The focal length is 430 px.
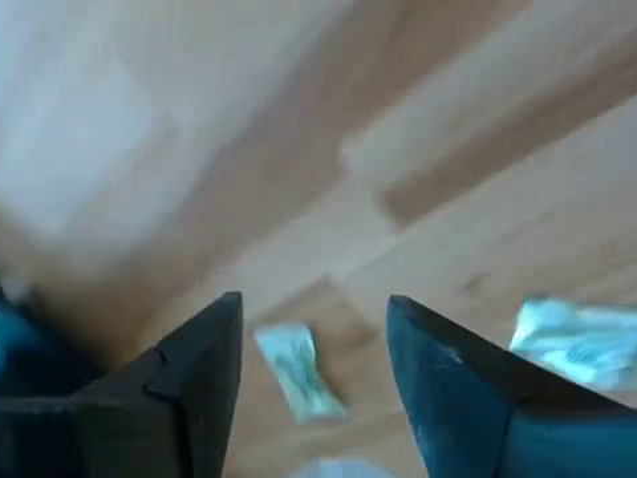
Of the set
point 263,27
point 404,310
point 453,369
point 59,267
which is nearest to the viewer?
point 453,369

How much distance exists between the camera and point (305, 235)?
0.193 meters

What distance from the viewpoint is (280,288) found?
8.25 inches

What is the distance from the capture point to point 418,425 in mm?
90

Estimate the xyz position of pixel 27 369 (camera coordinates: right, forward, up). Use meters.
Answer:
(-0.175, 0.242, -0.079)

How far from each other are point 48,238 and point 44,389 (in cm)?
9.4

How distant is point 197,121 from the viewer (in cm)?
17.8

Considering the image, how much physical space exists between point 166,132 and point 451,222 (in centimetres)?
12.6

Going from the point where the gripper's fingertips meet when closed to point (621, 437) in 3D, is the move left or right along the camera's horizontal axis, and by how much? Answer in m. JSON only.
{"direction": "right", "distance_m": 0.030}

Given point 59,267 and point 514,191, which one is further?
point 59,267

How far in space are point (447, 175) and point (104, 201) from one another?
0.161 metres

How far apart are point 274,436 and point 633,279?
203 mm

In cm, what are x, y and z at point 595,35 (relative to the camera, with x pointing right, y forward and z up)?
(8.5, 14.0, 6.3)

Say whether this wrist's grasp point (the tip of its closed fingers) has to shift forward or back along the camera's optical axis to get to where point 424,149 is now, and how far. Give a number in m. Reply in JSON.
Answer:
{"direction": "forward", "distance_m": 0.056}

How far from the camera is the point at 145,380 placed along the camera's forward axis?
6.1 centimetres

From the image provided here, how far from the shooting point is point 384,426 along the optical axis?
9.40 inches

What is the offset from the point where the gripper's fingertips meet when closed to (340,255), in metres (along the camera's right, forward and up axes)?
(0.009, 0.084, 0.013)

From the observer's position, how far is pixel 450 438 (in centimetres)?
7.7

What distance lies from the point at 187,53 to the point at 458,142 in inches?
4.31

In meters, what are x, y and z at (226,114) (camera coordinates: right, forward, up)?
(-0.038, 0.174, 0.051)

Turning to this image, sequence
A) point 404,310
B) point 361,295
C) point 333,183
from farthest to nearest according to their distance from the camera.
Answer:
point 361,295 → point 333,183 → point 404,310

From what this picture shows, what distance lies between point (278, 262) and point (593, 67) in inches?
5.45

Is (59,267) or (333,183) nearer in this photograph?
(333,183)

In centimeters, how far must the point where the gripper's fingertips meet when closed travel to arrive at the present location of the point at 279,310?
10.9

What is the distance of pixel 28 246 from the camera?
232 millimetres

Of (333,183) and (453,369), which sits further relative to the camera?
(333,183)

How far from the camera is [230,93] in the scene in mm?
170
